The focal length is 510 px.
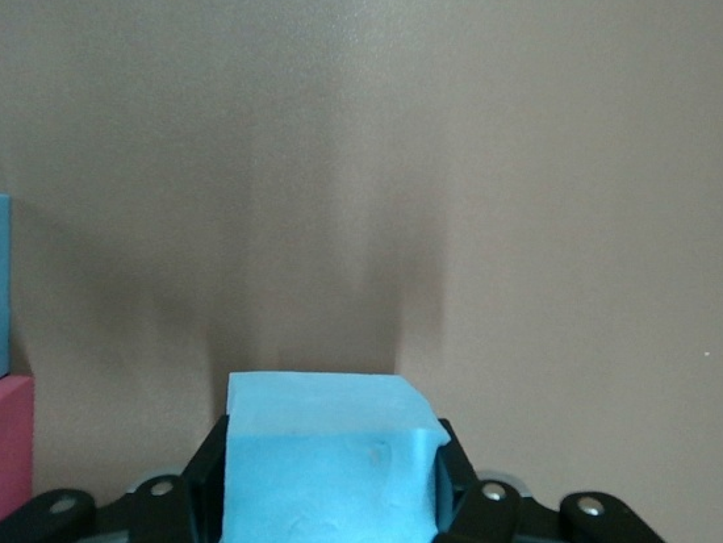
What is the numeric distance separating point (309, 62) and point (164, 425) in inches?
5.40

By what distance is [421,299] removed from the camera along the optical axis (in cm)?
19.1

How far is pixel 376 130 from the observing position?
0.598ft

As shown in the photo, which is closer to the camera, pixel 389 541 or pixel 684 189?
pixel 389 541

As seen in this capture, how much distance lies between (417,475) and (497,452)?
0.285 ft

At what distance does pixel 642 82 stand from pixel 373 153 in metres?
0.11

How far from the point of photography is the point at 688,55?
200 millimetres

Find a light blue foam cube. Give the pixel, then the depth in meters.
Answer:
(326, 472), 0.124 meters

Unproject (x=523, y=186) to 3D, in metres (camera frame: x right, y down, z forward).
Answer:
(0.062, -0.033, 0.194)

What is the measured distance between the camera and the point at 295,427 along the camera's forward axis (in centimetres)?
12.6

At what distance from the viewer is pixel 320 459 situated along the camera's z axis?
12.3 centimetres

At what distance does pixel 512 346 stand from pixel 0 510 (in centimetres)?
18.1

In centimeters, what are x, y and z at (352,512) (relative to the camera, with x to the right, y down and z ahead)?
(-0.2, 5.9, 12.5)

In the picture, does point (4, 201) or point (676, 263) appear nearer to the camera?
point (4, 201)

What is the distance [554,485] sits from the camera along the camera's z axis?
0.21 meters

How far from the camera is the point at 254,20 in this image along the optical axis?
0.17 metres

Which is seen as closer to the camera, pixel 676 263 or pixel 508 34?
pixel 508 34

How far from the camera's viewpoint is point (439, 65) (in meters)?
0.18
